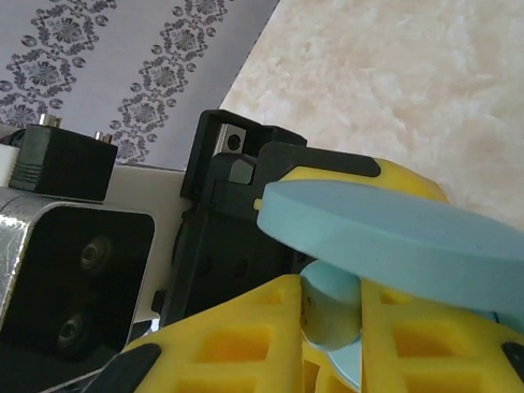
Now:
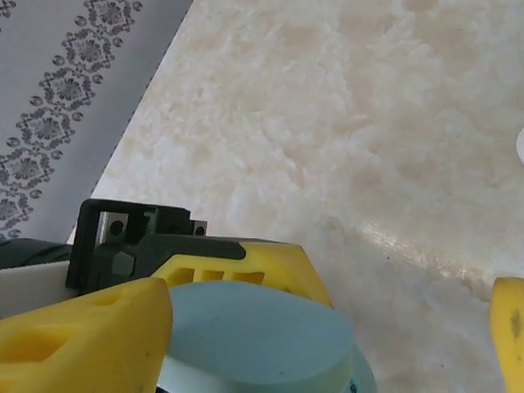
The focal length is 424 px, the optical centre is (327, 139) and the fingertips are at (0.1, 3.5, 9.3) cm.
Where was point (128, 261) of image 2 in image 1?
[247, 169]
